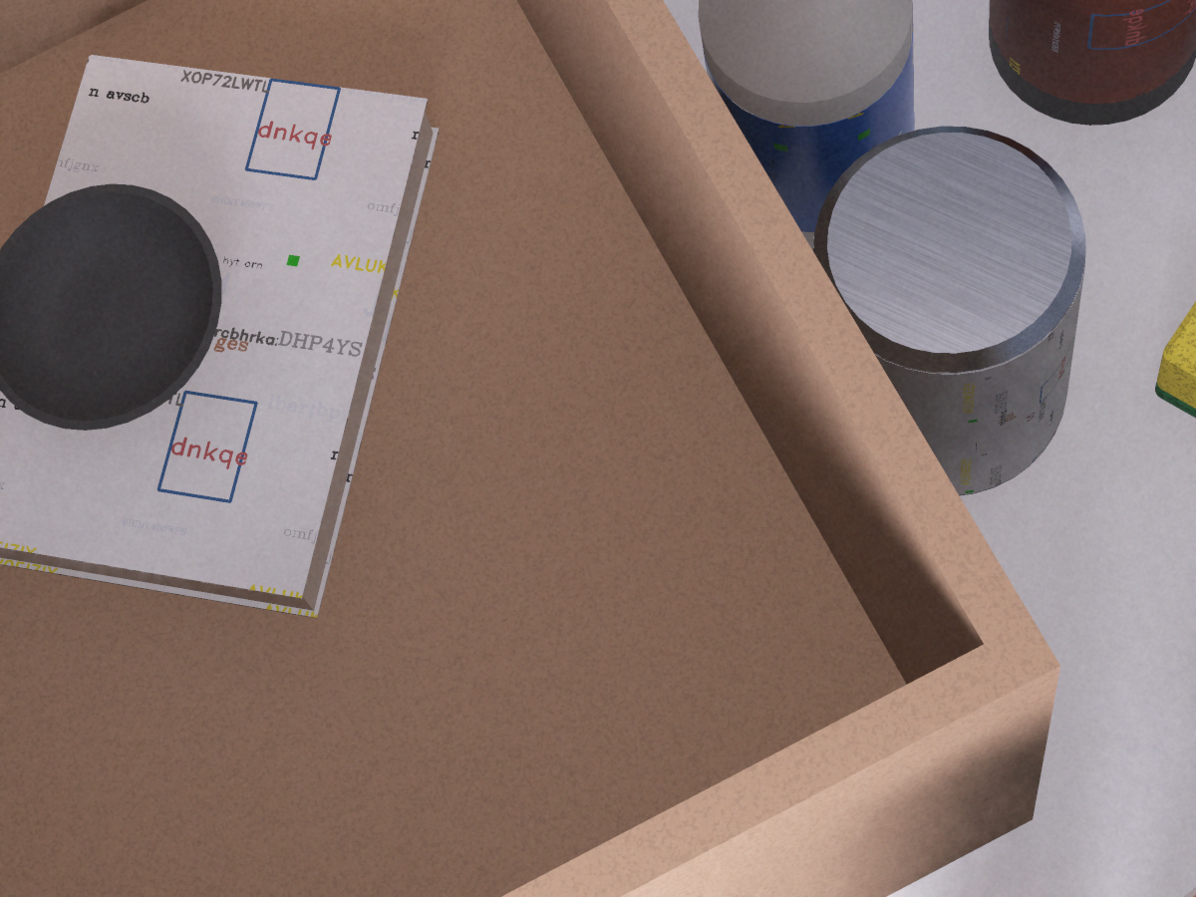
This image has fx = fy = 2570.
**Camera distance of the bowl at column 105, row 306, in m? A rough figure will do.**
0.81

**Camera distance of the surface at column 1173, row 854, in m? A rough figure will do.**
0.74

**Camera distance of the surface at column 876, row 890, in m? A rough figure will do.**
0.73

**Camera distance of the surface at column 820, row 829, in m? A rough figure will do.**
0.63

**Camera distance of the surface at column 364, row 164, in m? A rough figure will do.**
0.82

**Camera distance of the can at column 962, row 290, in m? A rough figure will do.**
0.69

